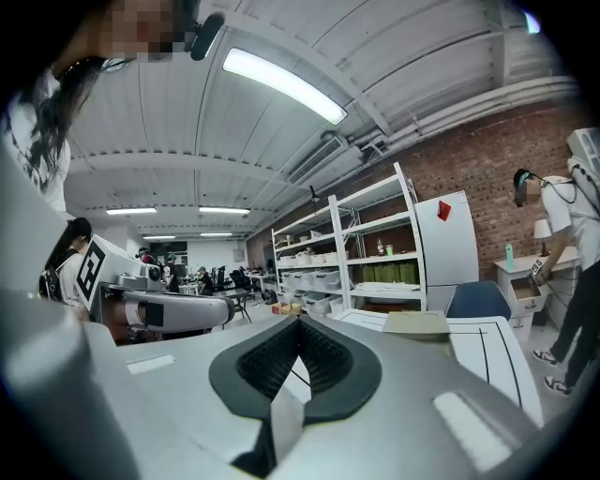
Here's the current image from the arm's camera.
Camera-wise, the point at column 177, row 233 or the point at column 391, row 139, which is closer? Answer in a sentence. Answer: The point at column 391, row 139 sits closer.
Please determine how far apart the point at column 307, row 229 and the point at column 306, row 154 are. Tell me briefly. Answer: 1.69 m
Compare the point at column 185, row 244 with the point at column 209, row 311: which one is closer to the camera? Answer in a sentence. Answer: It looks like the point at column 209, row 311 is nearer.
